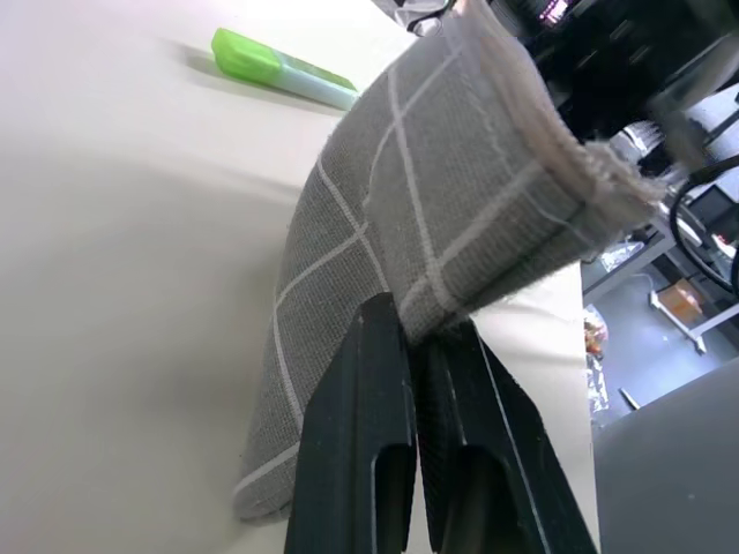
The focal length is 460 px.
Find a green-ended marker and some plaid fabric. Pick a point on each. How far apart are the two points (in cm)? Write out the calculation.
Green-ended marker: at (278, 69), depth ≈ 30.2 cm
Plaid fabric: at (450, 196), depth ≈ 7.2 cm
Offset across the image ≈ 14.6 cm
Depth offset = 30.2 - 7.2 = 23.0 cm
Total distance = √(offset across the image² + depth offset²) = √(14.6² + 23.0²) = 27.2 cm
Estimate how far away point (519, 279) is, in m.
0.066
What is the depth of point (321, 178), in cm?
13.4
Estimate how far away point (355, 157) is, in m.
0.121
